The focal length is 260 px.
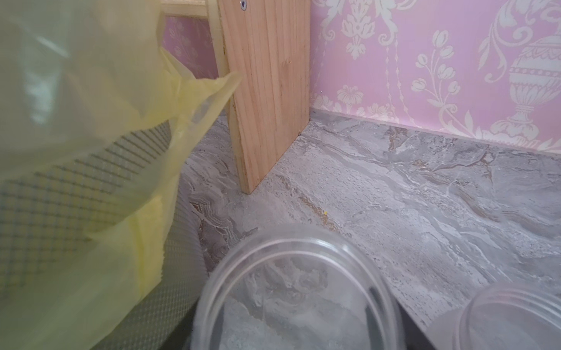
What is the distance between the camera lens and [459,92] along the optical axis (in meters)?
0.41

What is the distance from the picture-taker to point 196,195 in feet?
1.17

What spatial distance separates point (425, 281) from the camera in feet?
0.83

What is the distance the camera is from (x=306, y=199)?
1.115 ft

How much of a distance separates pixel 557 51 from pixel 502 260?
11.54 inches

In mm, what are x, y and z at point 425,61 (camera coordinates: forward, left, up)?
(404, -242, 176)

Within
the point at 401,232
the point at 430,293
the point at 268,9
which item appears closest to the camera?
the point at 430,293

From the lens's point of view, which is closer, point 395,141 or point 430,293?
point 430,293

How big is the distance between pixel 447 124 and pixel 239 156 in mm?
382

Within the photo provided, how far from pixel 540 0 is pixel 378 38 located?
206 mm

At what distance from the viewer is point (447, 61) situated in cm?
39.1

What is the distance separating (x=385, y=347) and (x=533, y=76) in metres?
0.47

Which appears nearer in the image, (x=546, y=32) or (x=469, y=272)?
(x=469, y=272)

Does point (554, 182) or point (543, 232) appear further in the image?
point (554, 182)

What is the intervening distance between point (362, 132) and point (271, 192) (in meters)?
0.20

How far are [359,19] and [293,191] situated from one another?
29.6cm

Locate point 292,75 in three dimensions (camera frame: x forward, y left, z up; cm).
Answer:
(36.8, -1.9, 13.7)

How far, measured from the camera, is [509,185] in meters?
0.33

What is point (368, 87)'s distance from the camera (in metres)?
0.47

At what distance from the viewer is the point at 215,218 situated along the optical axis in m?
0.33

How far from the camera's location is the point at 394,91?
1.493 ft

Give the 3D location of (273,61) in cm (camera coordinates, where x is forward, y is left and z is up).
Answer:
(31.0, 0.9, 13.2)

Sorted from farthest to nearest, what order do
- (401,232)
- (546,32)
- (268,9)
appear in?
1. (546,32)
2. (401,232)
3. (268,9)
